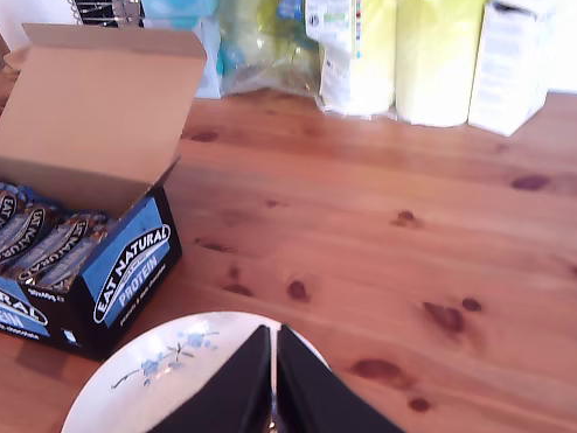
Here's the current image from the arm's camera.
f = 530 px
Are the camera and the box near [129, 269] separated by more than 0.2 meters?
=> yes
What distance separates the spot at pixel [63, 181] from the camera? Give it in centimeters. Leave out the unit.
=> 54.2
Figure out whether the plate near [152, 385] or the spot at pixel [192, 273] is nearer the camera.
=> plate near [152, 385]
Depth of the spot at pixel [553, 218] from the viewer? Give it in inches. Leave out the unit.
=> 21.1
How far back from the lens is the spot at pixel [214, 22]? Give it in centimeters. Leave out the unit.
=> 76.1
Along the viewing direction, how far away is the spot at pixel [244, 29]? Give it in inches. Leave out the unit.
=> 30.1
